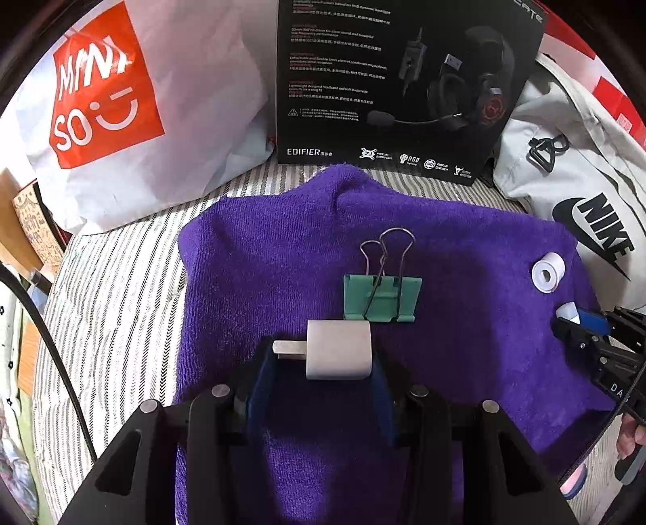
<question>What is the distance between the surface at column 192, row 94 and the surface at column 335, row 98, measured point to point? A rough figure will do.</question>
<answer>~11cm</answer>
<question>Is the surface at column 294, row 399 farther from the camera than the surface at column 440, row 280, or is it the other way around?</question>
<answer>the surface at column 440, row 280</answer>
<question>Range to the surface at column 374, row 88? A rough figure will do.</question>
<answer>~14cm</answer>
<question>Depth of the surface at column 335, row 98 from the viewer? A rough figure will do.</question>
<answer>~15cm</answer>
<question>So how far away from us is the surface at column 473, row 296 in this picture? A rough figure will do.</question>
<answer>~15cm</answer>
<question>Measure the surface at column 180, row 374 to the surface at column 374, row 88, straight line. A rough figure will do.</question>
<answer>~22cm</answer>
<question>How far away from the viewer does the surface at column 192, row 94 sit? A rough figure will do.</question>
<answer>~9cm</answer>
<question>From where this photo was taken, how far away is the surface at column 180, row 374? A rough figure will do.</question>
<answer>~9cm</answer>
